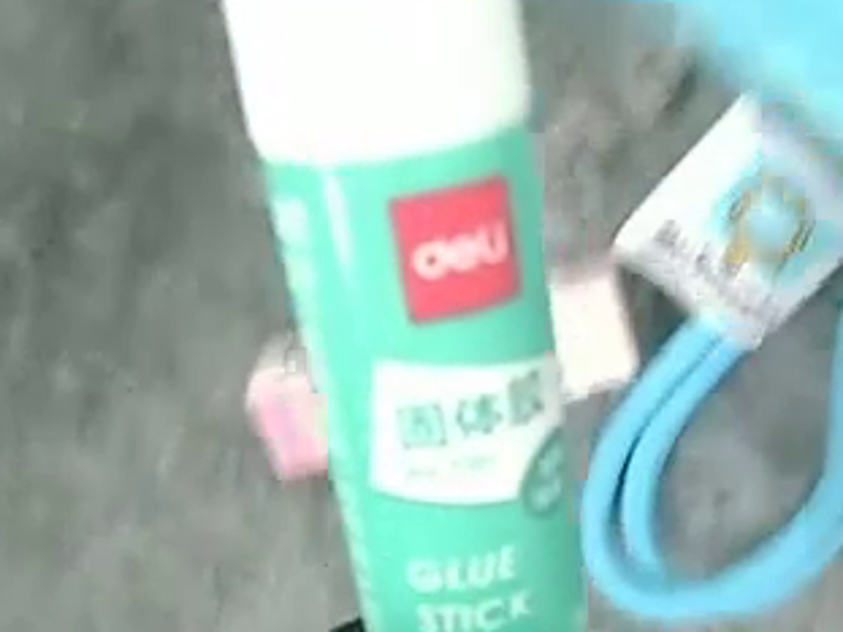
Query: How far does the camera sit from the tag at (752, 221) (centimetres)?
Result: 19.0 cm
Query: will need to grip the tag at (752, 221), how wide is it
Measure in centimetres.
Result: 3.1 cm
